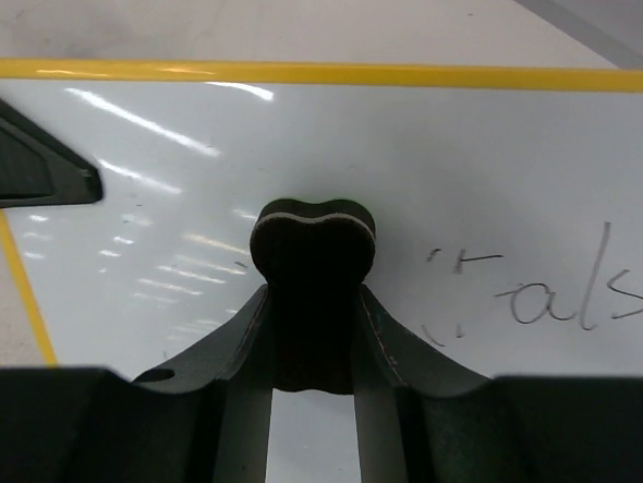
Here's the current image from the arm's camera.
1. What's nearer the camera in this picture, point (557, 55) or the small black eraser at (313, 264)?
The small black eraser at (313, 264).
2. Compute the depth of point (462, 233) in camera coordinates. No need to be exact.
0.15 m.
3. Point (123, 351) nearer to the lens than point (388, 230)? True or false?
False.
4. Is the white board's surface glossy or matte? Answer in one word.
Glossy
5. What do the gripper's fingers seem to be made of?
They seem to be made of dark plastic.
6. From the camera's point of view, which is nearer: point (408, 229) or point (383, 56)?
Point (408, 229).
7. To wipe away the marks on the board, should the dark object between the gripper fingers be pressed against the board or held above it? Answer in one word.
Pressed
